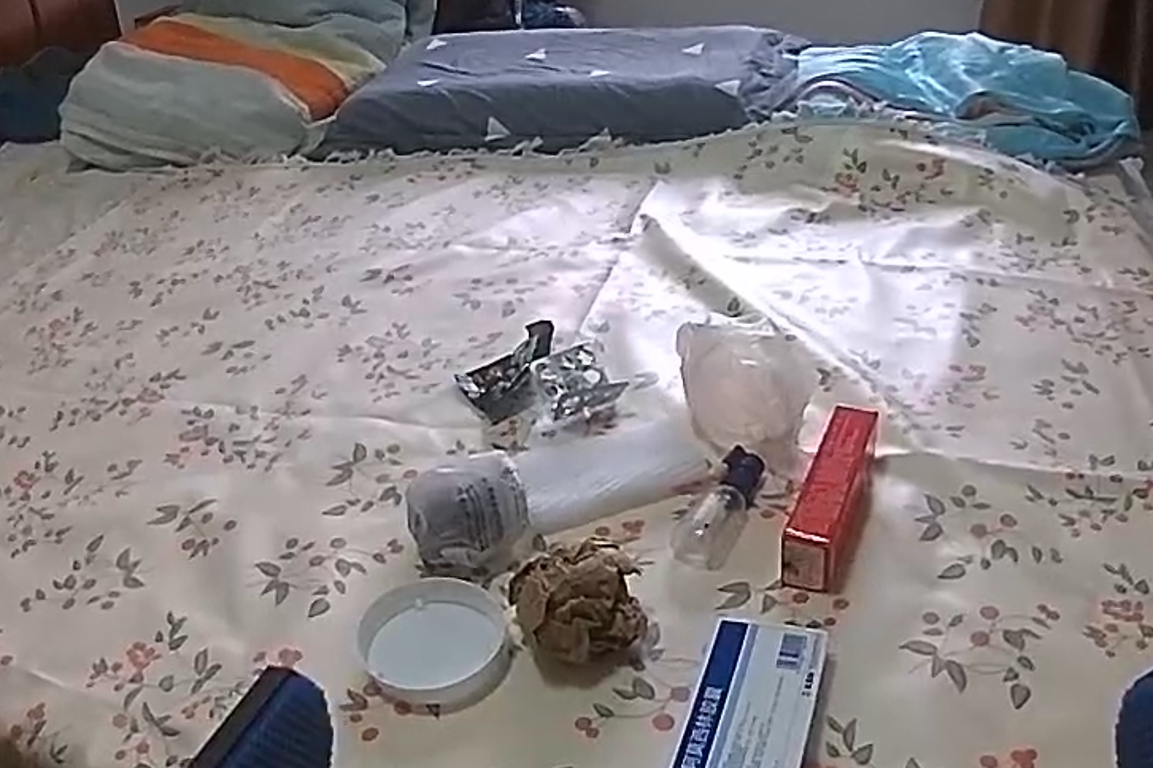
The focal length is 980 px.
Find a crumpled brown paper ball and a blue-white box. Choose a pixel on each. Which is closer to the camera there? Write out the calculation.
Crumpled brown paper ball: at (582, 603), depth ≈ 51.9 cm
Blue-white box: at (744, 751), depth ≈ 46.7 cm
Depths: 46.7 < 51.9
Answer: blue-white box
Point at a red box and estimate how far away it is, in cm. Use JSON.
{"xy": [831, 497], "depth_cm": 60.4}
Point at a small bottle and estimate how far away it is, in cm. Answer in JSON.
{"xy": [720, 516], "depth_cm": 64.4}
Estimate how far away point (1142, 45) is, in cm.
204.5
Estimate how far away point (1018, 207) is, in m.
1.058
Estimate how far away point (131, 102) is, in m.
1.298
